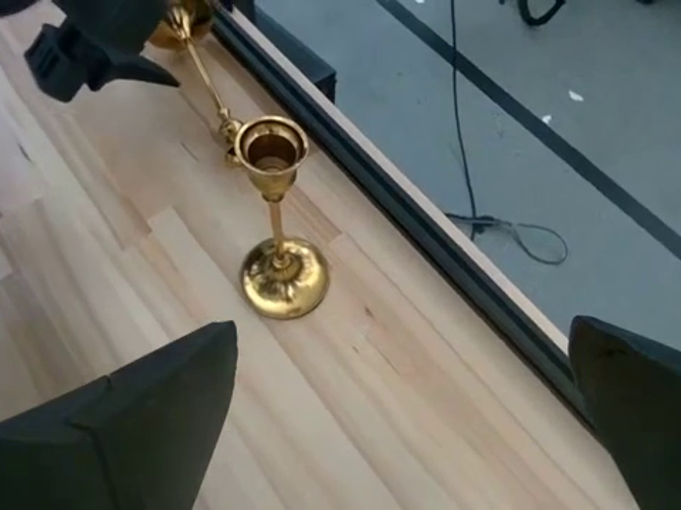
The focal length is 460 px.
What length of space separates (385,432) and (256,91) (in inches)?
12.72

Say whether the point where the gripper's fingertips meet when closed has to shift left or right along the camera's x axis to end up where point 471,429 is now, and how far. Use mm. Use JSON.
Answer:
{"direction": "right", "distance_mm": 73}

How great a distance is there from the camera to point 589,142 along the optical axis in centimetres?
153.1

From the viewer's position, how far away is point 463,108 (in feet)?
5.197

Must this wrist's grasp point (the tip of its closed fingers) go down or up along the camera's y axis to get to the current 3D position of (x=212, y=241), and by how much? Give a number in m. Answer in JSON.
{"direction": "up", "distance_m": 0.030}

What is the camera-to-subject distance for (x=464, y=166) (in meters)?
1.472

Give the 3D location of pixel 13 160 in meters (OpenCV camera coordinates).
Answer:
(-0.273, -0.079, 0.396)

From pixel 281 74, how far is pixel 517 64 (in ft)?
5.101

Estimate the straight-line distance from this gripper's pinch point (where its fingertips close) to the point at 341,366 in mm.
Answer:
226

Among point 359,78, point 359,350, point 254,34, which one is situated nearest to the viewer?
point 359,350

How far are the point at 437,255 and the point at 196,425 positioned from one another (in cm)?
28.7

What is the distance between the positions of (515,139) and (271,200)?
1477mm

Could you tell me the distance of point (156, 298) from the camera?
0.345 meters

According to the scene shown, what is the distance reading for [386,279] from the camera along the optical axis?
0.356 m

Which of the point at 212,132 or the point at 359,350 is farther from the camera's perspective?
the point at 212,132

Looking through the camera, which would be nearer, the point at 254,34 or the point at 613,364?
the point at 613,364

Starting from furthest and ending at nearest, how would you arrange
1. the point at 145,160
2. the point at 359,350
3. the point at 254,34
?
the point at 254,34 → the point at 145,160 → the point at 359,350

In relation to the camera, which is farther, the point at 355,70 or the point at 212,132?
the point at 355,70

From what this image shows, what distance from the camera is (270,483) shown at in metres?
0.292

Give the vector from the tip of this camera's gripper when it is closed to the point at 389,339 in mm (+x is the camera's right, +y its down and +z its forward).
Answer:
(20, 43, 226)

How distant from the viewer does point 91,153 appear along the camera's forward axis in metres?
0.401

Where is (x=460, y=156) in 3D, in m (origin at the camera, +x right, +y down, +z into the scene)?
(0.396, -0.324, 1.489)

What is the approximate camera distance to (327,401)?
31.5 centimetres

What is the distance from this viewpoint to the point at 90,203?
38.0 cm

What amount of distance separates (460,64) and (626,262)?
0.912 metres

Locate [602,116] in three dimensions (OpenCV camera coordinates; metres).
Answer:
(0.940, -0.496, 1.585)

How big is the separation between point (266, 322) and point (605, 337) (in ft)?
0.897
